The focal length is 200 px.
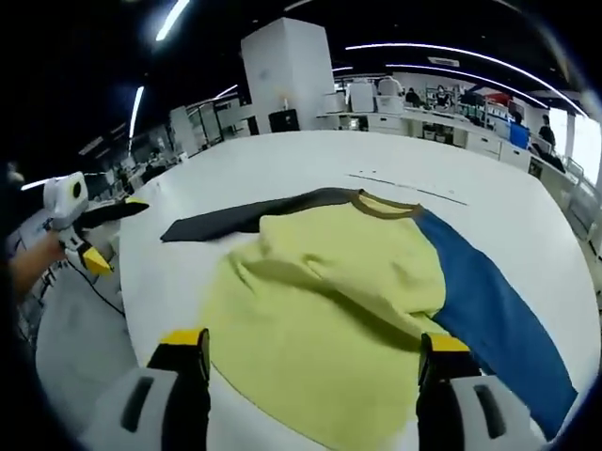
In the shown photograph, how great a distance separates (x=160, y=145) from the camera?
3806mm

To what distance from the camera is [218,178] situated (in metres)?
0.649

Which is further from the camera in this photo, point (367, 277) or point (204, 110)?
point (204, 110)

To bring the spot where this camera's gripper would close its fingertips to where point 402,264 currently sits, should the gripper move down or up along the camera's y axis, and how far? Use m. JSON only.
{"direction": "up", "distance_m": 0.031}

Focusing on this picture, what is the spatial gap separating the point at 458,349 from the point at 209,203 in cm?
56.9

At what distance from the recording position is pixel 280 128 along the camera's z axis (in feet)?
7.574

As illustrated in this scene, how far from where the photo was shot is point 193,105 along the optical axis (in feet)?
13.062

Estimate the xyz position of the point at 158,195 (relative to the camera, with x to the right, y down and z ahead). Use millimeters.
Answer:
(-710, -213, 708)

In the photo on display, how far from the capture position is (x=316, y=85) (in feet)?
7.104

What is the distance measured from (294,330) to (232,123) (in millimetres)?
6413

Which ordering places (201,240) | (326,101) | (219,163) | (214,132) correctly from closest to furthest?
(201,240)
(219,163)
(326,101)
(214,132)

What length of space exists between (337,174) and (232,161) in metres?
0.574

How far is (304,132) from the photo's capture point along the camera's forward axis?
1094 millimetres

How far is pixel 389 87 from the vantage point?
2773mm

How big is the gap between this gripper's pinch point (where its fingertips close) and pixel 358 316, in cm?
7.4

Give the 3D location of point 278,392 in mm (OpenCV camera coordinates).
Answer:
(-29, 137, 140)

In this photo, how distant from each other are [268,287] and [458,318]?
0.736ft

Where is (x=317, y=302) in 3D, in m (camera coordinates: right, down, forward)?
(0.007, 0.066, 0.210)

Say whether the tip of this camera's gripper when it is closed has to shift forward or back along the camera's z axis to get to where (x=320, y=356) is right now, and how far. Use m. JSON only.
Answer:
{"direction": "forward", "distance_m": 0.036}

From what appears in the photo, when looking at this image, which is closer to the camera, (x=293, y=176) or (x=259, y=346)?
(x=259, y=346)

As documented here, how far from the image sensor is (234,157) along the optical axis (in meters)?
0.867

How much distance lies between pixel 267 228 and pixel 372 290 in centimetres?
19.5

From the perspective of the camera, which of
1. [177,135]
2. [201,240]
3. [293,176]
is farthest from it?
[177,135]

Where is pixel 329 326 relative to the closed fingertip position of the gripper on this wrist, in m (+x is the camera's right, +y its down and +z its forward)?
(0.008, 0.030, 0.058)

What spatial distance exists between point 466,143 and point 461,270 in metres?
2.188

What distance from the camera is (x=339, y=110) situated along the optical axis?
207.6 centimetres

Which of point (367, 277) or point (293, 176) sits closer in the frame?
point (367, 277)
